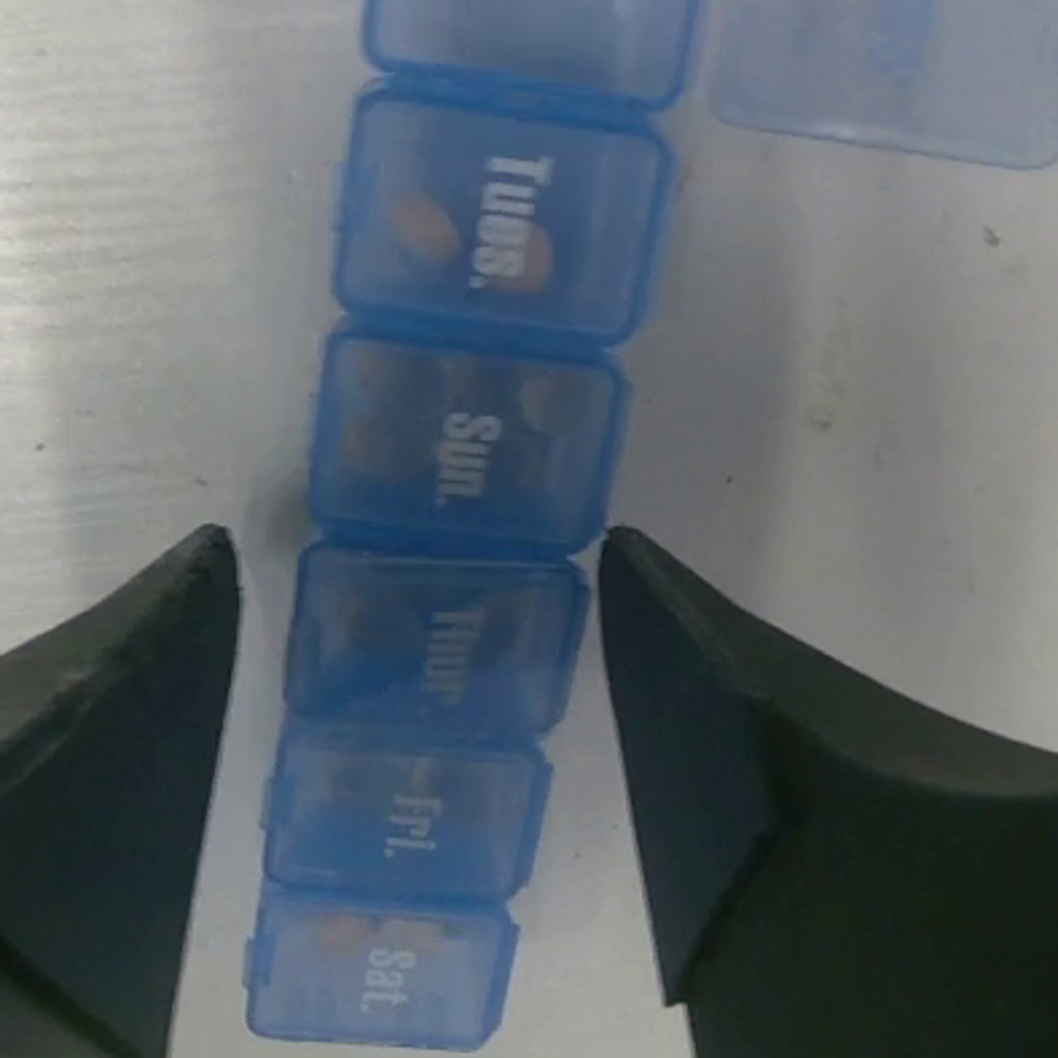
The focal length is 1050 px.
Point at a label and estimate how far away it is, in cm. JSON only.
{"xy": [519, 178], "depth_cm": 12.5}
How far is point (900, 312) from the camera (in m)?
0.152
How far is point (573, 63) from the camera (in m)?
0.125
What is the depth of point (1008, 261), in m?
0.151
